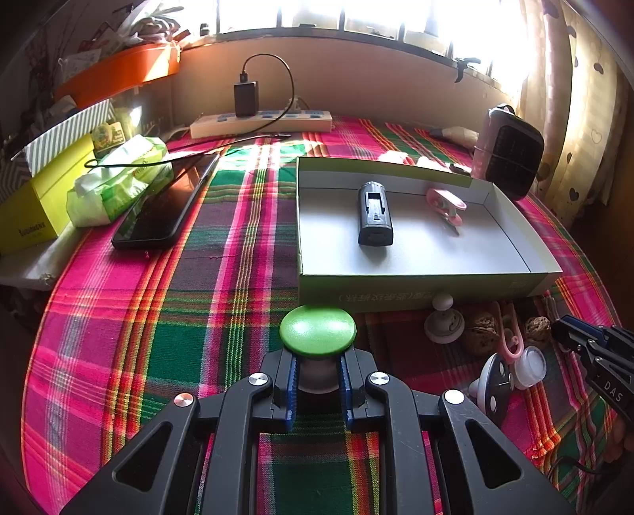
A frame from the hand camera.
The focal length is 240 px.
Operator: What's the range from the camera to the white knob at (443, 301), in centimetres?
Robot: 12.2 cm.
Operator: Please work out how wide the green cap is. Measure in centimetres.
Robot: 3.3 cm.
Operator: Give an estimate of the distance between the pink clip at (443, 201) and the green cap at (311, 331). Measure in centimetres.
Robot: 19.7 cm.
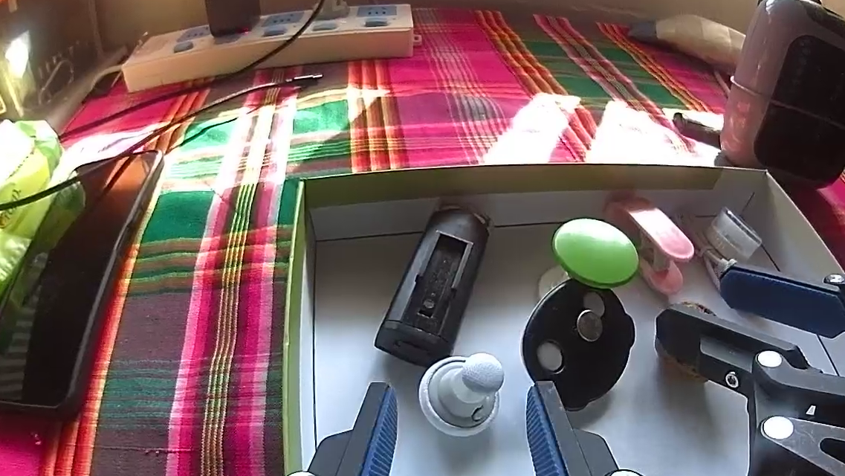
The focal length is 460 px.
Operator: What's the range from the camera to the black disc, in centimetres?
Robot: 15.3 cm.
Operator: Give an estimate of the distance between the power strip at (371, 30) and the green knob at (594, 251). Measure in centimetres.
Robot: 26.1 cm.
